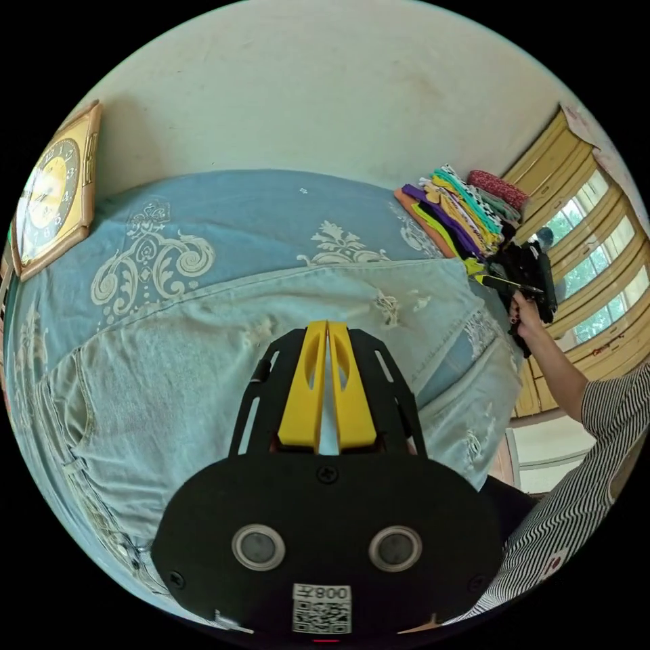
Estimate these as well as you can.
Give the depth of the spot at (189, 183) relative to the camera. I need it in metres. Number only.
Answer:
0.287
Give the depth of the blue patterned sheet at (271, 203) relative to the camera. I need it in metres. Number only.
Answer:
0.340
Give the depth of the light blue denim pants at (203, 352) relative to the camera. I need it in metres. Number only.
Answer:
0.192
Give the depth of the spot at (265, 322) relative to the camera. I need it in metres. Number only.
Answer:
0.242
Give the depth of the spot at (296, 176) relative to the camera. I need it in metres. Number only.
Answer:
0.421
Give the depth of the spot at (335, 286) relative to the camera. I need it in metres. Number only.
Answer:
0.309
depth of the spot at (442, 240)
I need it in metres. Number only.
Answer:
0.538
